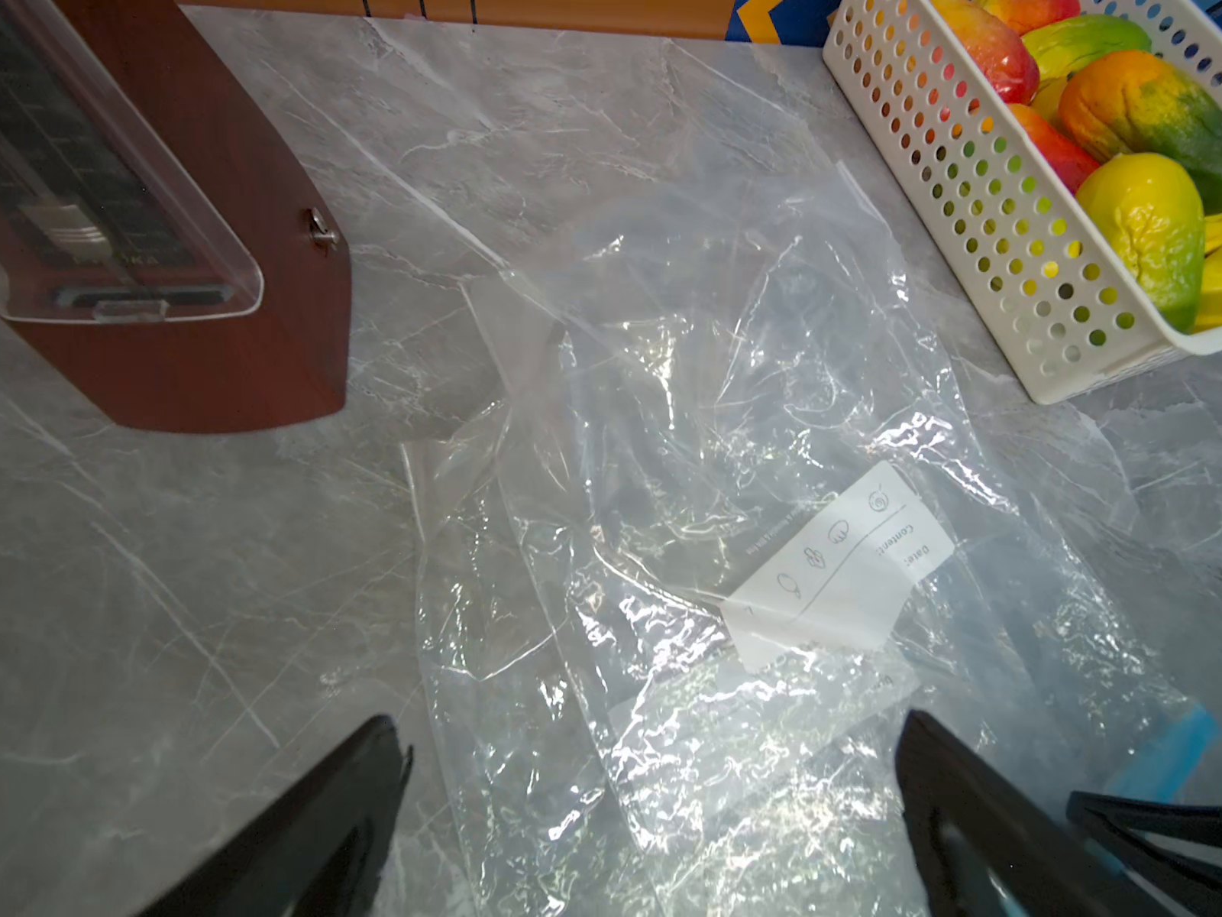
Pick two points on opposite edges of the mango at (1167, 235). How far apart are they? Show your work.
Actual size ≈ 8.4 cm
Endpoints: (1112, 160), (1201, 282)
Size in the image = √((1201 - 1112)² + (282 - 160)²) = 151 px
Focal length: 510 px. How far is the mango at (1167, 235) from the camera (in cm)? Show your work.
Depth = focal length · actual size / size in the image = 510 · 8.4 / 151 = 28.4 cm
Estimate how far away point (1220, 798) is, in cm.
25.2
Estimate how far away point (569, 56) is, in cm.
36.8
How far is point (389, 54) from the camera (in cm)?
33.7
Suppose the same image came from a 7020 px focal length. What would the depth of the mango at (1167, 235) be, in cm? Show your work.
Depth = focal length · actual size / size in the image = 7020 · 8.4 / 151 = 390.5 cm
